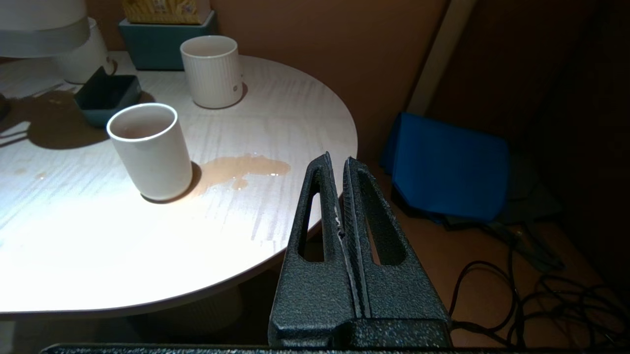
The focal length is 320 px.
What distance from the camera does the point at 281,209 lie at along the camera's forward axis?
1.268 ft

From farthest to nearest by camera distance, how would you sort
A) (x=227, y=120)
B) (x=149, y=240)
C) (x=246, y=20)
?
1. (x=246, y=20)
2. (x=227, y=120)
3. (x=149, y=240)

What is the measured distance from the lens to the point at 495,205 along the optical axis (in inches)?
28.59

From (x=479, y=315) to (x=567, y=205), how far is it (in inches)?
14.06

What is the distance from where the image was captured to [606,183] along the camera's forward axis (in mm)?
631

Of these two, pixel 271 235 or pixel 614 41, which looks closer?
pixel 271 235

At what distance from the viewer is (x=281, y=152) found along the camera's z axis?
468 millimetres

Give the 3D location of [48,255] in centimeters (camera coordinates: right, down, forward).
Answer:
(-28.4, 8.2, 33.0)

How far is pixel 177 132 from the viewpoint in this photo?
1.164 ft

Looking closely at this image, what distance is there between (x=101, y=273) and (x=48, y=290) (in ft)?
0.149

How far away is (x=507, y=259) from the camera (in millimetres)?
676

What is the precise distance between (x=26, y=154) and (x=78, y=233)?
0.660 ft

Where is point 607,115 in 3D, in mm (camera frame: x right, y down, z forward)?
(581, -127, 618)

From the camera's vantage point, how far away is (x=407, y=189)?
726 millimetres

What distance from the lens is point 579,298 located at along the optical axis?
0.616 m

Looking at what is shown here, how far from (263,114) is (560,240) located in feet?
2.385

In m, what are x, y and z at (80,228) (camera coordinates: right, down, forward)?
(-0.270, 0.057, 0.357)

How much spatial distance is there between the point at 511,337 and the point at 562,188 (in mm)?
380

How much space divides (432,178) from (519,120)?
0.972 ft

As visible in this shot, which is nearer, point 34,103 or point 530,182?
point 34,103

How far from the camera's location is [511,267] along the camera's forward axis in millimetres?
664

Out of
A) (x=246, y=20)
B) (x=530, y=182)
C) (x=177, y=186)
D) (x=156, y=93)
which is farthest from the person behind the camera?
(x=530, y=182)

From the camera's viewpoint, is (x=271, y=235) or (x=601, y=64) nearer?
(x=271, y=235)
